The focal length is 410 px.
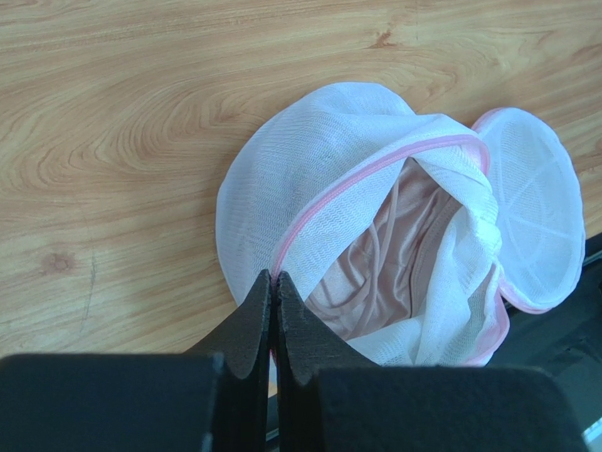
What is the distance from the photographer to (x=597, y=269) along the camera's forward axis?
37.5 cm

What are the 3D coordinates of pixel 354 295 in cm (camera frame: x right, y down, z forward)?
(3.2, 4.2, 24.8)

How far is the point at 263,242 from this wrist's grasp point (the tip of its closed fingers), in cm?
4.2

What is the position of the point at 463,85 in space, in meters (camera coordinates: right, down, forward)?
(0.128, -0.112, 0.331)

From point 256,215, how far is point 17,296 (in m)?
0.129

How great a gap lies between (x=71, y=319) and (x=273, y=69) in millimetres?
192

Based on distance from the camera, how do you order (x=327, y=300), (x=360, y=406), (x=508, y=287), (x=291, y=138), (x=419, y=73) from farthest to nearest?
(x=419, y=73) → (x=508, y=287) → (x=327, y=300) → (x=291, y=138) → (x=360, y=406)

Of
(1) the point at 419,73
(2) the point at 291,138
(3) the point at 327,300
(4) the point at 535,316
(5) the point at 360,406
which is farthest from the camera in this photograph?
(4) the point at 535,316

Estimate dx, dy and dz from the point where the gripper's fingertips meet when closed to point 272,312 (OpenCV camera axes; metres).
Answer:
(0.002, 0.003, -0.039)

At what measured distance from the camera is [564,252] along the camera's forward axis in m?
0.333

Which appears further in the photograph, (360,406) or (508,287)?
(508,287)

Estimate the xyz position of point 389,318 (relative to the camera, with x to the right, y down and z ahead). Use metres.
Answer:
(0.053, 0.056, 0.250)

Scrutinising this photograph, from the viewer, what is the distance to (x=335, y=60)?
28.5 centimetres

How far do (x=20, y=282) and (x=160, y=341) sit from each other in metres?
0.078

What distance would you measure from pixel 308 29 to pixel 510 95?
0.188 meters

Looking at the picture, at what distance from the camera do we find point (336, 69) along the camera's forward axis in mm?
284

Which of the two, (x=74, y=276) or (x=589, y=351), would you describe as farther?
(x=589, y=351)

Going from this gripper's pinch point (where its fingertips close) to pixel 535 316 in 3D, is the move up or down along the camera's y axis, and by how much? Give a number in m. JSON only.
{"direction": "down", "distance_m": 0.054}

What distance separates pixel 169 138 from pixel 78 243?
77 mm

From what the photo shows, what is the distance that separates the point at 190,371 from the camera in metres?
0.032

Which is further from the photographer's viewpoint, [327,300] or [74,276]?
[327,300]

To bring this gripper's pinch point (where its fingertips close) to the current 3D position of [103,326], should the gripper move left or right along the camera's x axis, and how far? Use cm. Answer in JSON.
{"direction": "left", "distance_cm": 9.6}

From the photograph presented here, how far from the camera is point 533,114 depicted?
0.334m

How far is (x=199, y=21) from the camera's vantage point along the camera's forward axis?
0.812ft

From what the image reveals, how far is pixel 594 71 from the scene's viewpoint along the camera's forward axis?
1.312 feet

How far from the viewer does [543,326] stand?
343 millimetres

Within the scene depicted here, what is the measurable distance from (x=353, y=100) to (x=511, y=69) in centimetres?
20.4
